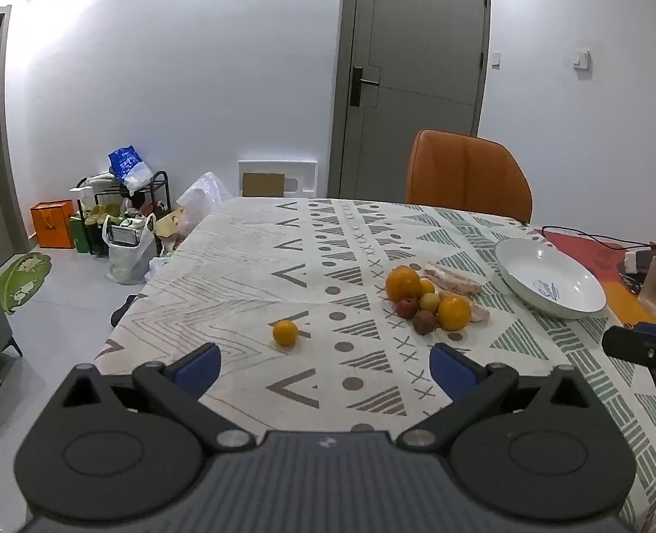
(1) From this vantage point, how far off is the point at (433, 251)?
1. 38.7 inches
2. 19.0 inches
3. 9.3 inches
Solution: 2.
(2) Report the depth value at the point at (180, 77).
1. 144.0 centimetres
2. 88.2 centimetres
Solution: 1.
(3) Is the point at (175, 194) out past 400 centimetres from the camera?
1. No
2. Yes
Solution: 1.
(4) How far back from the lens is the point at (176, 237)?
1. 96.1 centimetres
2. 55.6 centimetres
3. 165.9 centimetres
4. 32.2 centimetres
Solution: 3.
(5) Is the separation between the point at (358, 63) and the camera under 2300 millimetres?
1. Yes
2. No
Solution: 1.
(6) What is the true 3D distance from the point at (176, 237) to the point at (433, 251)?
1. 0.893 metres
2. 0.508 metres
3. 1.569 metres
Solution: 3.
